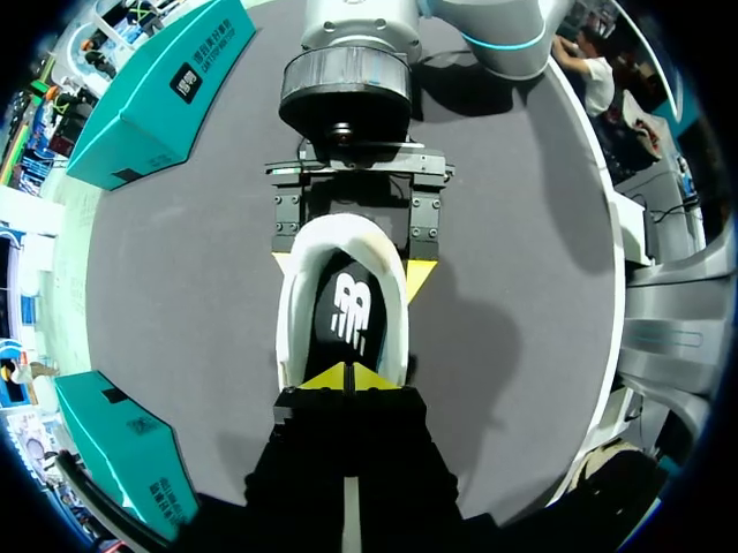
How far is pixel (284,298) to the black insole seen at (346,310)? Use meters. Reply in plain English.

roughly 0.054 m

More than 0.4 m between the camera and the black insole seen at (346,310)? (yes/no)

No.

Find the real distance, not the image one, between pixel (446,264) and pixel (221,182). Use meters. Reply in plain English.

Looks like 0.270 m.

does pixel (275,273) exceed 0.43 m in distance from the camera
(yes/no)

No.

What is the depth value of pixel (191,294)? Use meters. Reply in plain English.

Maybe 0.239 m.

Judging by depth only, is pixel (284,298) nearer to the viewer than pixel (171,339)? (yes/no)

Yes.

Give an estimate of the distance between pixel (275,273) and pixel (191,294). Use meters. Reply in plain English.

Somewhere around 0.118 m.

